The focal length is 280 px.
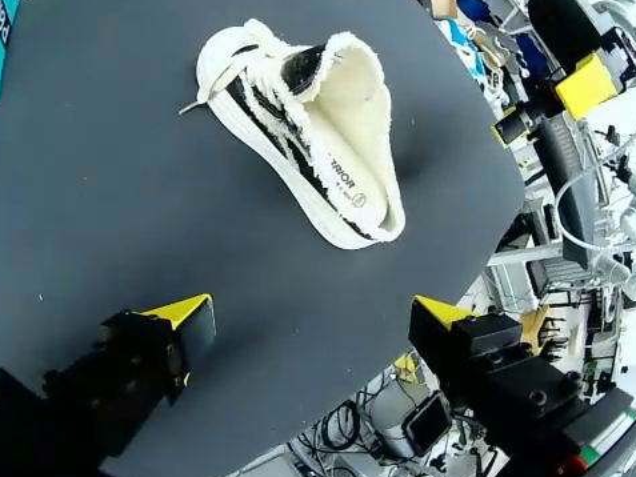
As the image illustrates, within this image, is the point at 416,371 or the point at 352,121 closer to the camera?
the point at 352,121

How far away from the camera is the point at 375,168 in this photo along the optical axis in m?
0.253

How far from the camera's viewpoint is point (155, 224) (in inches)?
8.13

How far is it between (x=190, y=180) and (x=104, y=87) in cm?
14.2

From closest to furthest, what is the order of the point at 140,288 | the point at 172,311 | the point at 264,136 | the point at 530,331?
the point at 172,311 < the point at 140,288 < the point at 264,136 < the point at 530,331

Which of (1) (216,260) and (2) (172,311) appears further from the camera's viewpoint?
(1) (216,260)

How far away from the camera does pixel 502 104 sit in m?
1.022

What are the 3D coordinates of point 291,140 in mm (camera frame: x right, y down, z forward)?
(-20, -73, 203)

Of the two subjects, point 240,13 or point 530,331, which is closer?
point 240,13

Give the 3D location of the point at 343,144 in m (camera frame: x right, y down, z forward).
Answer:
(0.025, -0.092, 0.265)

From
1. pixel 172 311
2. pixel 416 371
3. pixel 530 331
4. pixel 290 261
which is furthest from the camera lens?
pixel 530 331

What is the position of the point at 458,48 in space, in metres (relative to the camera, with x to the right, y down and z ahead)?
(0.559, -0.718, 0.813)

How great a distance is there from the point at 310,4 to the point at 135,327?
0.453 meters

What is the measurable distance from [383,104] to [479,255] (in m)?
0.297

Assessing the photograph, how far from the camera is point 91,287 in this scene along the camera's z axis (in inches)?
6.88

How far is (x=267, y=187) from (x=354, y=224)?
0.283ft

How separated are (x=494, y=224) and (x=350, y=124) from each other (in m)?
0.333

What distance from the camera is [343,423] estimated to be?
928 mm

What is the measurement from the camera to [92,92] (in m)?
0.182

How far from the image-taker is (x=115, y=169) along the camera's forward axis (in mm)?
193

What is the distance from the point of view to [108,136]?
19.1cm

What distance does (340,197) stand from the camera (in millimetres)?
211

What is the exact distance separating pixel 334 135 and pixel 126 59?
243mm
